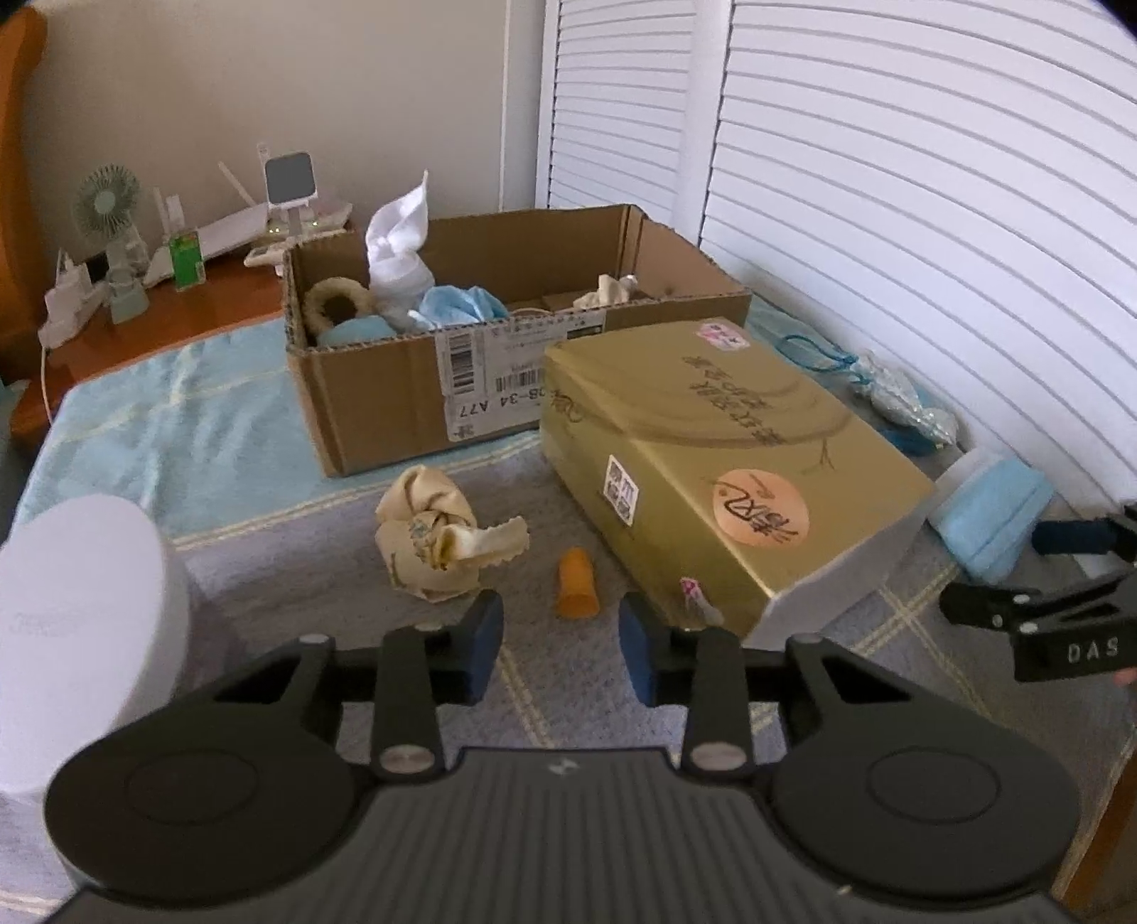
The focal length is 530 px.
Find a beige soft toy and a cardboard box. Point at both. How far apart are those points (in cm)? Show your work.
Beige soft toy: pixel (435, 550), depth: about 16.5 cm
Cardboard box: pixel (712, 463), depth: about 15.4 cm
Gap across the image: about 9.0 cm
Depth gap = 16.5 - 15.4 = 1.1 cm
Total distance = sqrt(gap across the image^2 + depth gap^2) = sqrt(9.0^2 + 1.1^2) = 9.1 cm
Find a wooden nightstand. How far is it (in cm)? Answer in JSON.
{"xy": [239, 296], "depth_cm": 50.9}
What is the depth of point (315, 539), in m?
0.201
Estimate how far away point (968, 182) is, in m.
0.220
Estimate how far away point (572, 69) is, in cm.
63.4
